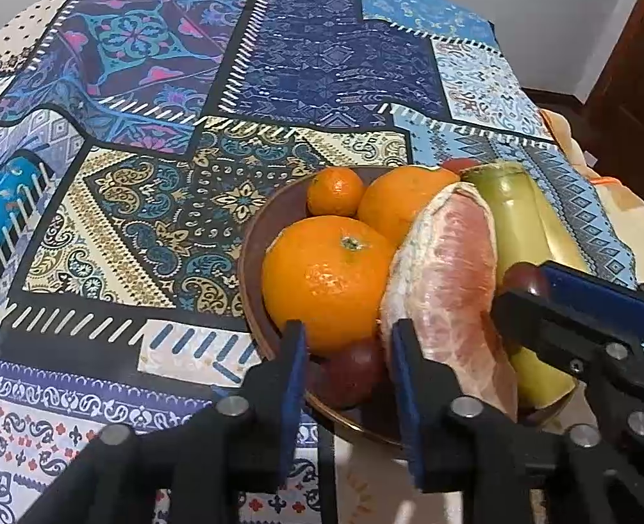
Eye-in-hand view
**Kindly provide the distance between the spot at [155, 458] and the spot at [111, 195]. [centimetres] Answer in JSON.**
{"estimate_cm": 19.0}

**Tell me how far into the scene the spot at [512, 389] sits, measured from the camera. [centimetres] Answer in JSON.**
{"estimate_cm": 13.2}

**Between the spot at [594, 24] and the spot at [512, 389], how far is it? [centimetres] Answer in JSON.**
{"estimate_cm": 213.9}

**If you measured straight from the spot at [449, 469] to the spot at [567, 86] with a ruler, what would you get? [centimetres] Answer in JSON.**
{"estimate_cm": 230.1}

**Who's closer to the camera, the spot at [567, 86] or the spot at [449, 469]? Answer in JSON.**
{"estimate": "spot at [449, 469]"}

